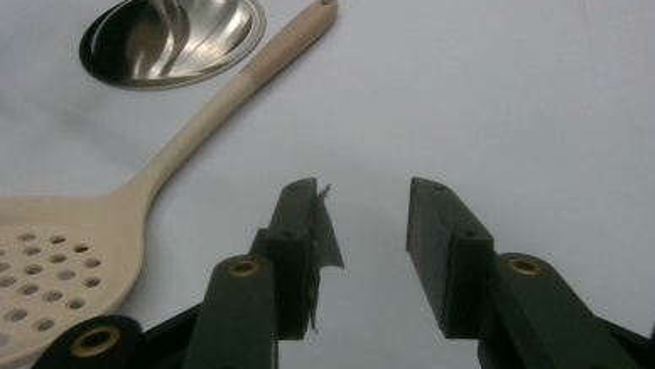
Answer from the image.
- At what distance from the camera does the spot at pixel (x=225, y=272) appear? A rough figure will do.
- about 7 centimeters
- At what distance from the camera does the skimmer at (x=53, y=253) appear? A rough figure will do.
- about 17 centimeters
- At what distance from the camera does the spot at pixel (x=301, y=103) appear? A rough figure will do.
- about 24 centimeters
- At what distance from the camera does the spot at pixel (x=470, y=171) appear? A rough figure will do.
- about 21 centimeters
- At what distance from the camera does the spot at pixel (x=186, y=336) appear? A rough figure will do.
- about 7 centimeters
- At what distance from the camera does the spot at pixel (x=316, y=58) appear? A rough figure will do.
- about 27 centimeters
